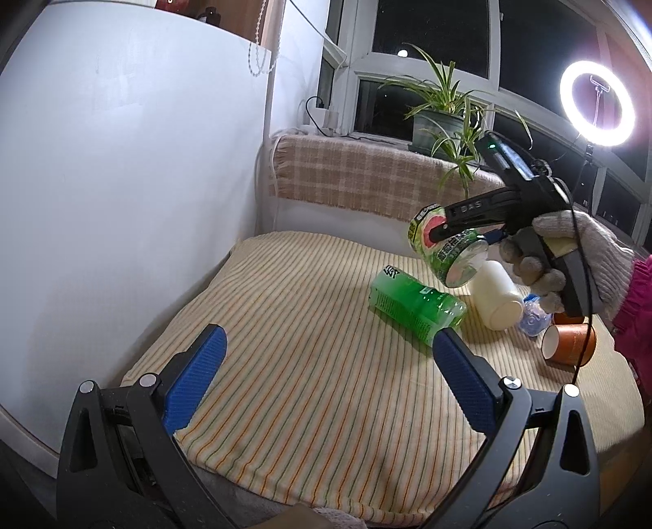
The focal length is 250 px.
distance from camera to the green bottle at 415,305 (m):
0.273
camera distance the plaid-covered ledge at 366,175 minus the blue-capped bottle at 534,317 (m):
0.186
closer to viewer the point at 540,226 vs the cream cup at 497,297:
point at 540,226
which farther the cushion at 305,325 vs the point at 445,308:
cushion at 305,325
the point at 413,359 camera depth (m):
0.264
